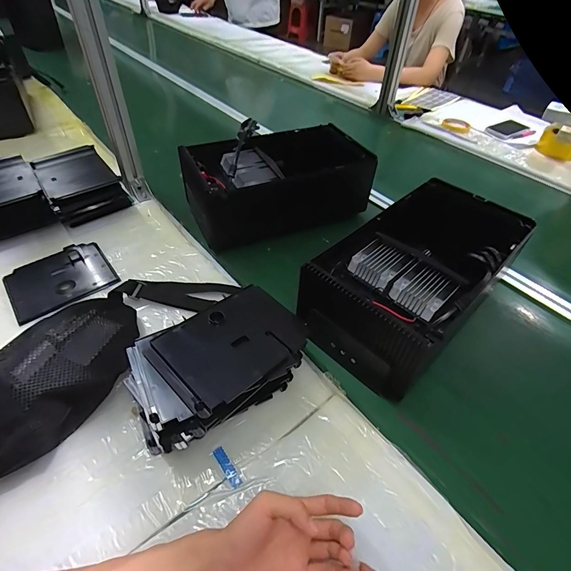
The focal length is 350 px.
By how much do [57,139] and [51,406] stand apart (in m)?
0.911

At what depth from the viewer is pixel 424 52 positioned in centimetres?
150.3

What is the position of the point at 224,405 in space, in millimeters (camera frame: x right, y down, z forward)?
(-65, 128, 376)

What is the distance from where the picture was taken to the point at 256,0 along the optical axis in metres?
2.126

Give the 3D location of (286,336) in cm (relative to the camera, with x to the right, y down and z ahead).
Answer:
(0.1, 6.6, 45.5)

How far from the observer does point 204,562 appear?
0.311m

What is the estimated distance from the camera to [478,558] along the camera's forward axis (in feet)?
1.171

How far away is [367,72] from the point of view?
137.3 cm

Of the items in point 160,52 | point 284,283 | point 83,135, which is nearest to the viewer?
point 284,283

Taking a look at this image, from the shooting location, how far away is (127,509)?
1.246ft

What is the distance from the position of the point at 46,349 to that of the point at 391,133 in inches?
45.07

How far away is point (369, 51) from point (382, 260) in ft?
5.255

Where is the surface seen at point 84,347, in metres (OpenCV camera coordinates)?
(-0.257, 0.079, 0.451)

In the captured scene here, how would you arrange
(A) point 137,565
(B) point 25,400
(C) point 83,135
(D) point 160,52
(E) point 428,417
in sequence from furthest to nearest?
(D) point 160,52 → (C) point 83,135 → (E) point 428,417 → (B) point 25,400 → (A) point 137,565

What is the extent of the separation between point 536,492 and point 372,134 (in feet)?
3.600

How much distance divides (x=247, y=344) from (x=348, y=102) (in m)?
1.228

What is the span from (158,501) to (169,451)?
5.0 centimetres

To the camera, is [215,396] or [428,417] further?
[428,417]

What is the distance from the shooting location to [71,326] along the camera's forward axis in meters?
0.459

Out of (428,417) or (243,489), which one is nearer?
(243,489)

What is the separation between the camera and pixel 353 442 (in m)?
0.433

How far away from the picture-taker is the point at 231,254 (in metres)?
0.702

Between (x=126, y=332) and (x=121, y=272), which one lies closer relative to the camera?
(x=126, y=332)
